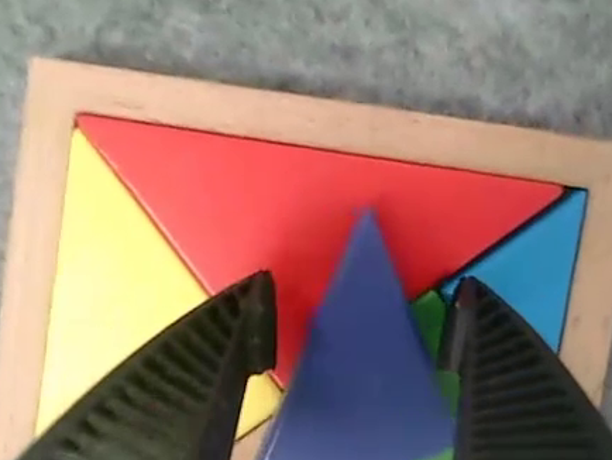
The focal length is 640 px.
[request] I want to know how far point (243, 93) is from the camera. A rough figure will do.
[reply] 13 cm.
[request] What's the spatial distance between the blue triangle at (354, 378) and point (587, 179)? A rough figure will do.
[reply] 6 cm.
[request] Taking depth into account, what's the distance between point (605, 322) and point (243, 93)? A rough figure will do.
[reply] 9 cm.
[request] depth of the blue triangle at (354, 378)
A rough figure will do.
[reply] 13 cm.
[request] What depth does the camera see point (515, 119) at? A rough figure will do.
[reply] 13 cm.
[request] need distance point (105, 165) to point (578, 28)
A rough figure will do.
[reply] 10 cm.
